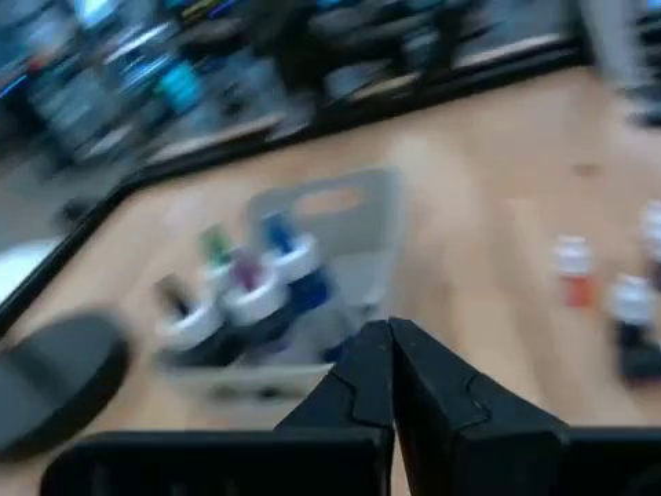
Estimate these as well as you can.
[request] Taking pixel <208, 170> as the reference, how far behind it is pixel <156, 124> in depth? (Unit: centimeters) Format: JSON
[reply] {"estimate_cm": 343}
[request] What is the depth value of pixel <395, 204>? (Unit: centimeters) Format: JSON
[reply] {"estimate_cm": 35}
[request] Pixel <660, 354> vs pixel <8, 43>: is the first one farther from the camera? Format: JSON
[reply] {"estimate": false}
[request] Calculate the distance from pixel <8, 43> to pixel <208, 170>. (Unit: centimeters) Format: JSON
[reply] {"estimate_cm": 410}
